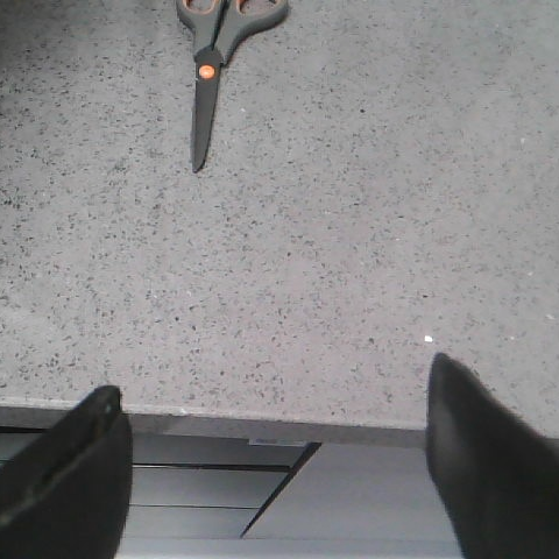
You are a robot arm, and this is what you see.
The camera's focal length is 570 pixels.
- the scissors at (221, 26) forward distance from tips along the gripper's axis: 34.7 centimeters
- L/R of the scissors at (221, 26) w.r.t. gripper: left
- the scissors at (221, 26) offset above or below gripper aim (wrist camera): up: 8.7 centimeters
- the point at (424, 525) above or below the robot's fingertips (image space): below
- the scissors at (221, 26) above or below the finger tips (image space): above
